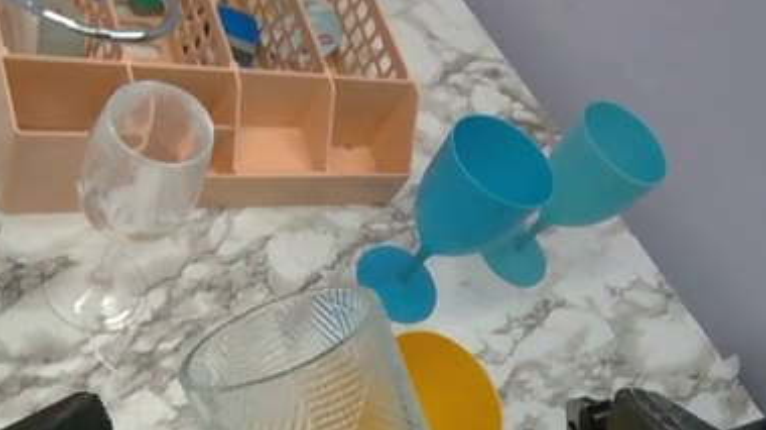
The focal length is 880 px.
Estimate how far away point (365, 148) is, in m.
0.784
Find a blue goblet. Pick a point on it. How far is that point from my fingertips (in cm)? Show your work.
Where the fingertips would meet: pixel (356, 410), depth ~ 14.9 cm
Blue goblet: pixel (607, 158), depth ~ 71.8 cm
Forward = object depth - fingertip depth = 71.8 - 14.9 = 56.9 cm
Right of the fingertips ~ 17.9 cm
Down from the fingertips ~ -13.5 cm
Distance = sqrt(forward**2 + right**2 + down**2) = sqrt(56.9**2 + 17.9**2 + (-13.5)**2) = 61.2 cm
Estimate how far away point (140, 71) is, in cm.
60.3
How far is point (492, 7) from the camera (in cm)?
102.6
